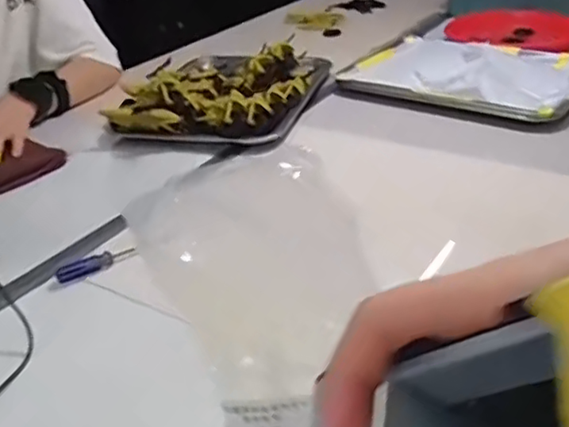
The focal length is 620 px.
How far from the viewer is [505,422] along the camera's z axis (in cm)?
19.2

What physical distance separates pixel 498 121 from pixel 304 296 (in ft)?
1.864

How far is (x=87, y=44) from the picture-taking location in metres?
0.998

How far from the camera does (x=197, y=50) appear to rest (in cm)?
128.8

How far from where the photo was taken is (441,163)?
712mm

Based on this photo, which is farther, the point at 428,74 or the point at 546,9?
the point at 546,9

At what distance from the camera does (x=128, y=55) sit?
2316 mm

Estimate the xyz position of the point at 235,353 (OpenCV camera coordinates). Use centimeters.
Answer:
(-2.6, 7.4, 32.7)

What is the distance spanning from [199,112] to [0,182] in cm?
26.4

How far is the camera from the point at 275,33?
129.1 cm

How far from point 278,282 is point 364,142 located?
17.08 inches

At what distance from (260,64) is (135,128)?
0.662 feet

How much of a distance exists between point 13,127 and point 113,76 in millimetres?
186

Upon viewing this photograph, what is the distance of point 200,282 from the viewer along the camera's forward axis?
32.9cm

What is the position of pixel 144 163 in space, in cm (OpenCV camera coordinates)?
(-18.3, -6.6, 81.6)

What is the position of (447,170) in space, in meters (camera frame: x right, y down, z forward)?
(0.186, -0.049, 0.703)

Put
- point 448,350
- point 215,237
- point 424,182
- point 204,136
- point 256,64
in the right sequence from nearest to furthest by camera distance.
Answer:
point 448,350 < point 215,237 < point 424,182 < point 204,136 < point 256,64

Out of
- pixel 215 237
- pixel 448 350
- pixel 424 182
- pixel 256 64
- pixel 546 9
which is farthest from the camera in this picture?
pixel 546 9

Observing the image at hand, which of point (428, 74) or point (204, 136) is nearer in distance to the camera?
point (204, 136)

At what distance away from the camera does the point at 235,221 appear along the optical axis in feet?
1.084

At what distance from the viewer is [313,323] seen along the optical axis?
0.325 metres

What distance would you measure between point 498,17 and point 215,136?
70.6cm

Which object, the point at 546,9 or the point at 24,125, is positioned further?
the point at 546,9
